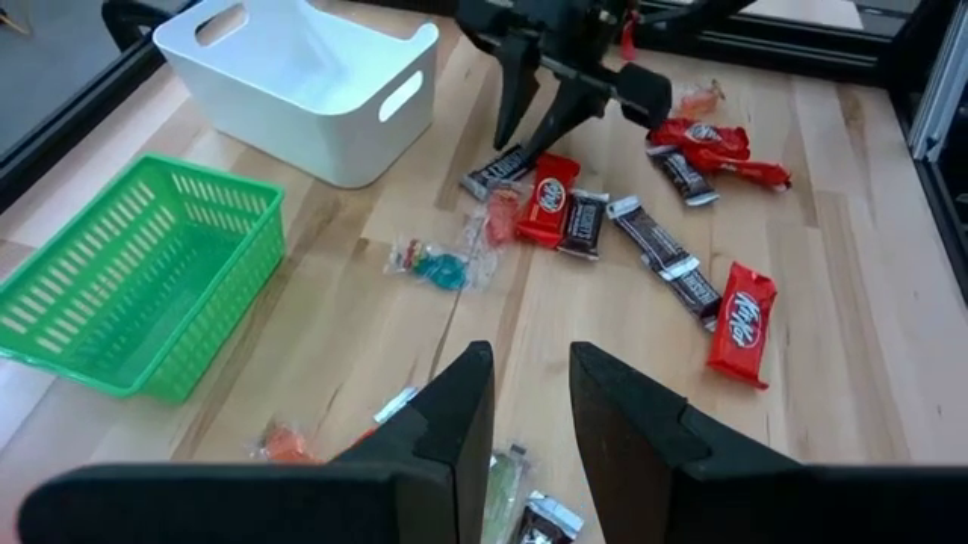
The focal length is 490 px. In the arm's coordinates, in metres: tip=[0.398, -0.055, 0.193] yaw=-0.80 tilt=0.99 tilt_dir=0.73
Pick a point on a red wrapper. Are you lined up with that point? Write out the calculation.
Red wrapper: at (750, 287)
Going straight down, the gripper lands at: (485, 526)
Error right in the image ≈ 0.182 m
Error up in the image ≈ 0.148 m
Image right, in the arm's axes = (cos(yaw), sin(yaw)) = (cos(-0.80), sin(-0.80)) = (0.697, -0.717)
Image up, in the arm's axes = (-sin(yaw), cos(yaw)) = (0.717, 0.697)
Move = error right × image right + error up × image up = 0.182 × (0.697, -0.717) + 0.148 × (0.717, 0.697) = (0.233, -0.027) m
Target = tip + move = (0.398, -0.055) + (0.233, -0.027) = (0.631, -0.082) m
Length of the move = √(0.233² + (-0.027)²) = 0.235 m
Lined up (within 0.02 m)? 0.235 ≥ 0.02, so no
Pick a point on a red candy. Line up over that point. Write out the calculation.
Red candy: at (767, 174)
Going straight down, the gripper lands at: (485, 526)
Error right in the image ≈ 0.232 m
Error up in the image ≈ 0.262 m
Image right, in the arm's axes = (cos(yaw), sin(yaw)) = (cos(-0.80), sin(-0.80)) = (0.697, -0.717)
Image up, in the arm's axes = (-sin(yaw), cos(yaw)) = (0.717, 0.697)
Move = error right × image right + error up × image up = 0.232 × (0.697, -0.717) + 0.262 × (0.717, 0.697) = (0.350, 0.016) m
Target = tip + move = (0.398, -0.055) + (0.350, 0.016) = (0.748, -0.039) m
Length of the move = √(0.350² + 0.016²) = 0.350 m
Lined up before moving (within 0.02 m)? 0.350 ≥ 0.02, so no
